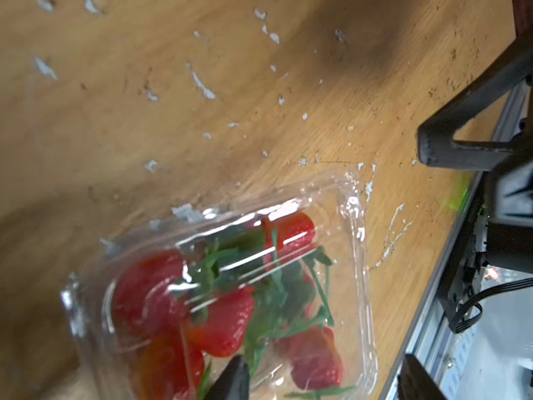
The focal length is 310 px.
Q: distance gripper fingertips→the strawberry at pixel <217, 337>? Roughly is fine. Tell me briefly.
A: Something like 38 mm.
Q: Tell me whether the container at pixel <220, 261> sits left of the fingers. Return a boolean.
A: True
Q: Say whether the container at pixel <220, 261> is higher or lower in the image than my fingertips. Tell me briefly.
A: In the image, the container at pixel <220, 261> appears higher than the fingertips.
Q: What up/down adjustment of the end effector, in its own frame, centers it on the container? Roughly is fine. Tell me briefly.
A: I'd say 10 mm up.
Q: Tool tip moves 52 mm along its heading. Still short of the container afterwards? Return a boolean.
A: False
